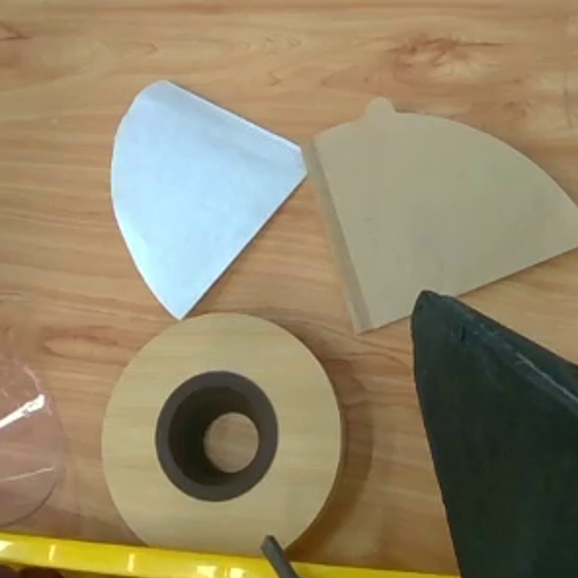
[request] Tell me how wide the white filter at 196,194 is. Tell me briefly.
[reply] I'd estimate 10.3 centimeters.
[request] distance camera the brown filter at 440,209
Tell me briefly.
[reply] Depth: 41.3 centimeters.
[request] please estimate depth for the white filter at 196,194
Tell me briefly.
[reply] Close to 46.9 centimeters.
